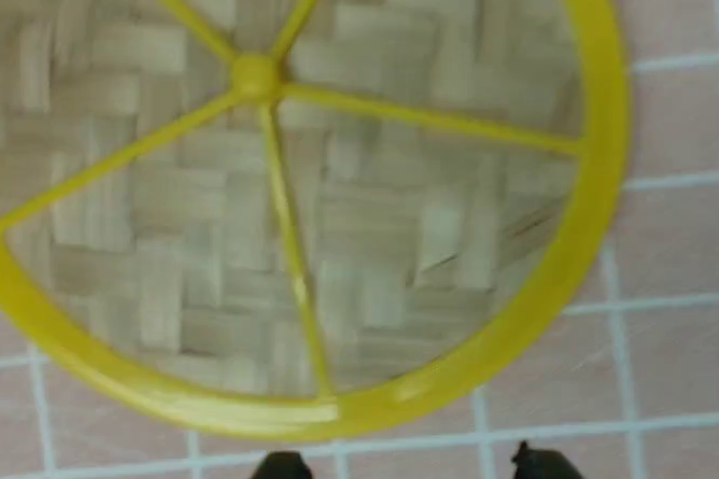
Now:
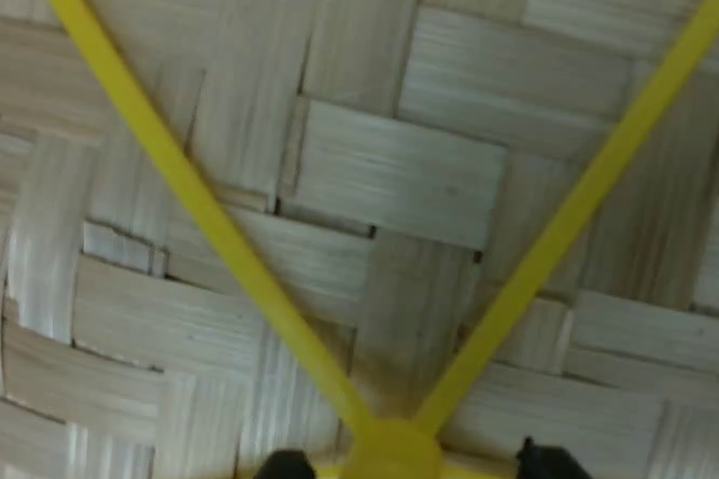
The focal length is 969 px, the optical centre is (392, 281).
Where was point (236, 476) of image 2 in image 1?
[180, 118]
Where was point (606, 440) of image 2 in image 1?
[360, 67]
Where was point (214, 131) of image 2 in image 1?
out of view
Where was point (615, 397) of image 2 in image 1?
[361, 45]
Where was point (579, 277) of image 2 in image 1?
out of view
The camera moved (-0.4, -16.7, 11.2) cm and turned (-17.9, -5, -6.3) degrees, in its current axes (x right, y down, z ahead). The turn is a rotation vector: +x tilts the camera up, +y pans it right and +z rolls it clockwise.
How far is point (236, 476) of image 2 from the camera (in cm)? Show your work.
Same point in image 1: (180, 118)
Lens distortion: small
Corrected for the turn = (180, 118) rotated by (17.9, 5, 6.3) degrees = (287, -237)
Parallax in y = -237 - 476 = -713 px
Pixels from centre = -237 - 281 = -518 px
Depth = (focal length * move down - pixels from centre * move ahead) / parallax = (969 * (-16.7) - (-518) * 11.2) / (-713) = (-16182.3 - (-5801.6)) / (-713) = -10380.7 / (-713) = 14.6 cm
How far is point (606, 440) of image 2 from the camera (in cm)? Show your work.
Same point in image 1: (360, 67)
Lens distortion: small
Corrected for the turn = (360, 67) rotated by (17.9, 5, 6.3) degrees = (492, -285)
Parallax in y = -285 - 440 = -725 px
Pixels from centre = -285 - 281 = -566 px
Depth = (focal length * move down - pixels from centre * move ahead) / parallax = (969 * (-16.7) - (-566) * 11.2) / (-725) = (-16182.3 - (-6339.2)) / (-725) = -9843.1 / (-725) = 13.6 cm
